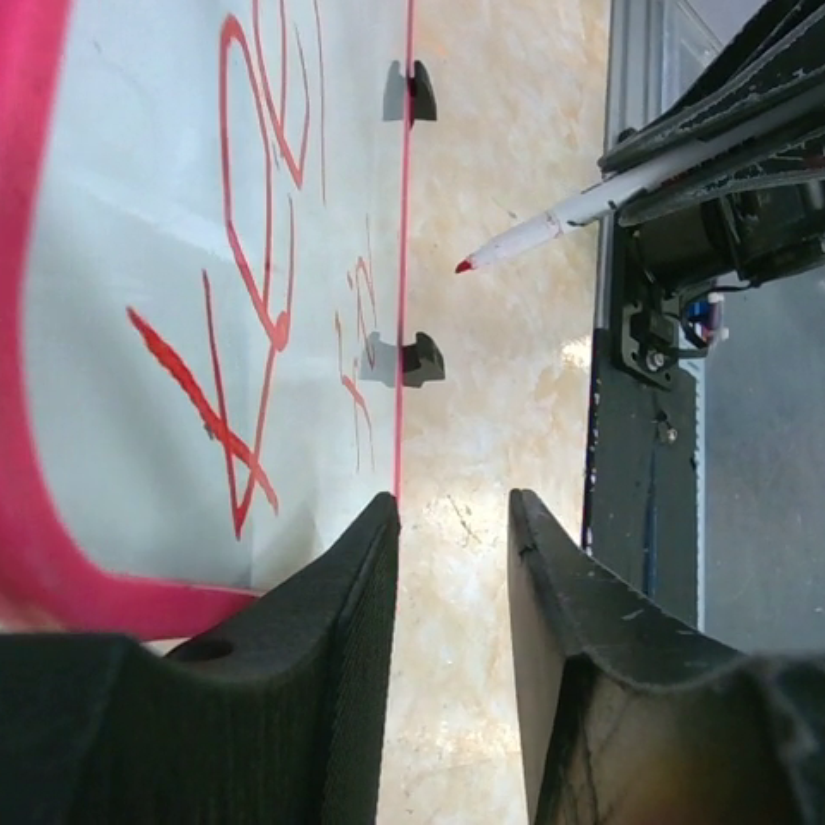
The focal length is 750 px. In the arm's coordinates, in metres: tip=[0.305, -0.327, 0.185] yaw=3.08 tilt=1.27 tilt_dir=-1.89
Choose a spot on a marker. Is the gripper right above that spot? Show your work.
Marker: at (605, 196)
Going straight down, the gripper lands at: (159, 572)
Gap right in the picture ≈ 0.061 m
Gap up in the picture ≈ 0.101 m
Picture right, in the arm's axes = (cos(yaw), sin(yaw)) = (cos(3.08), sin(3.08)) = (-0.998, 0.062)
Picture up, in the arm's axes = (-sin(yaw), cos(yaw)) = (-0.062, -0.998)
Move = gap right · picture right + gap up · picture up = 0.061 · (-0.998, 0.062) + 0.101 · (-0.062, -0.998) = (-0.067, -0.097) m
Target = tip + move = (0.305, -0.327) + (-0.067, -0.097) = (0.238, -0.424) m
Length of the move = √((-0.067)² + (-0.097)²) = 0.118 m
Lined up (within 0.02 m)? 0.118 ≥ 0.02, so no
